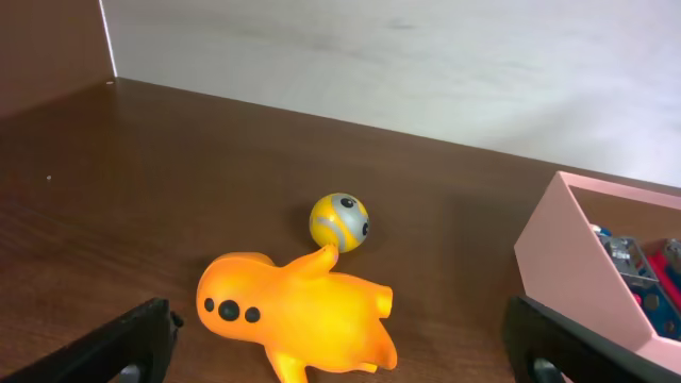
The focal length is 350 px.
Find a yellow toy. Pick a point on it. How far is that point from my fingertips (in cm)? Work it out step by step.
Where the fingertips would meet: at (338, 314), depth ≈ 9.5 cm
Yellow toy: at (305, 310), depth ≈ 22.2 cm
Ahead = object depth − fingertip depth = 22.2 − 9.5 = 12.7 cm
Right of the fingertips ≈ -2.2 cm
Down from the fingertips ≈ 4.2 cm
Distance = √(ahead² + right² + down²) = √(12.7² + (-2.2)² + 4.2²) = 13.6 cm
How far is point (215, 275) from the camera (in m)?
0.23
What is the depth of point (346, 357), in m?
0.22
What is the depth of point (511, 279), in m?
0.35
